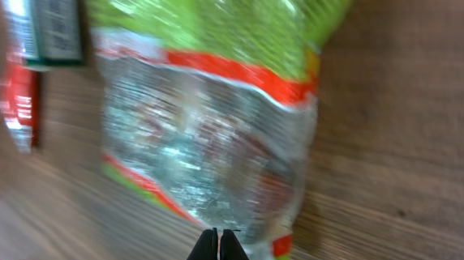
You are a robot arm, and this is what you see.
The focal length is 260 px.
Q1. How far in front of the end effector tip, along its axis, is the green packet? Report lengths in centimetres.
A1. 11.2 centimetres.

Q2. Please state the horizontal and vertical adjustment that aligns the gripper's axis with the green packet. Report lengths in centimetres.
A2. Left 11.2 centimetres, up 7.5 centimetres.

